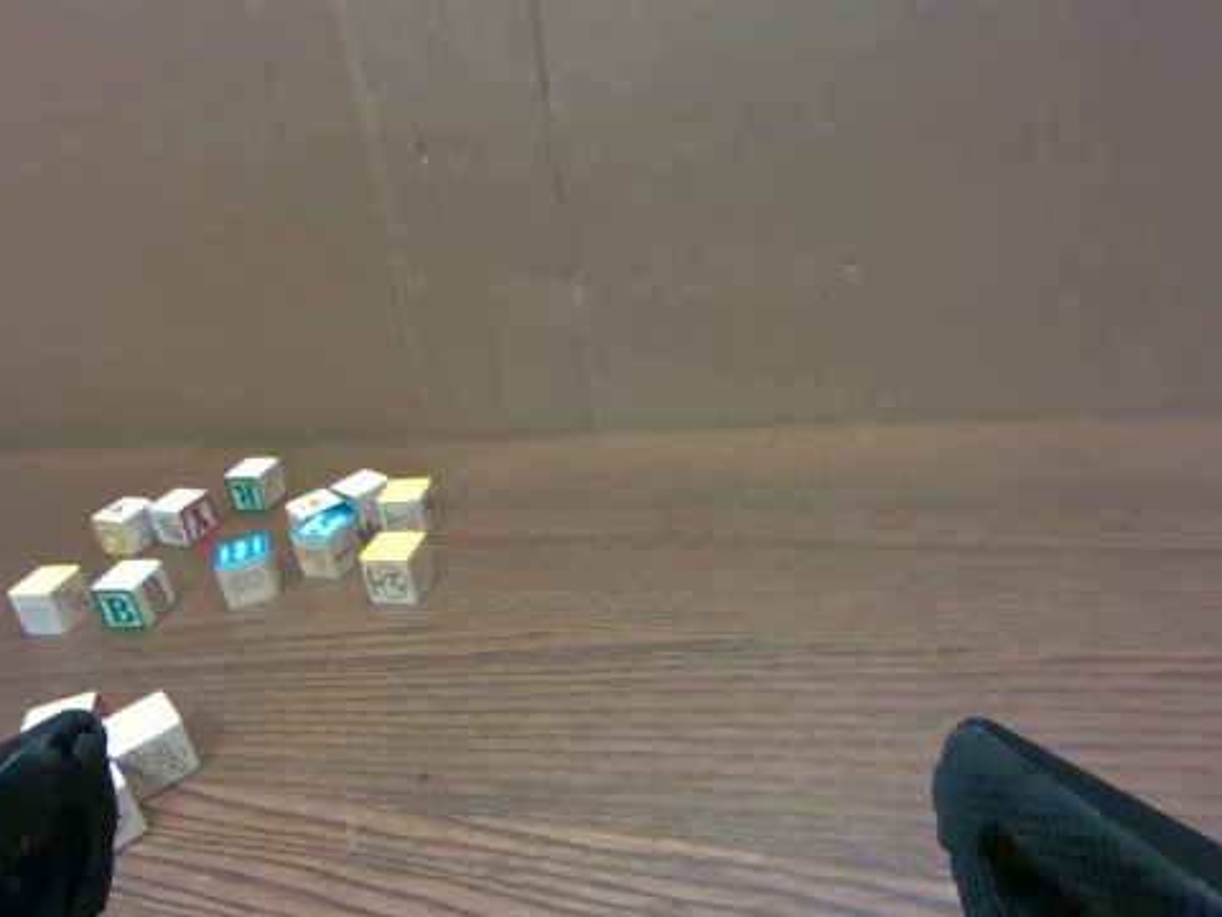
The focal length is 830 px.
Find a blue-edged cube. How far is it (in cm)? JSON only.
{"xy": [248, 569], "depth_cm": 49.1}
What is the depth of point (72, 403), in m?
0.85
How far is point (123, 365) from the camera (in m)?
0.80
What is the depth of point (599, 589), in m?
0.46
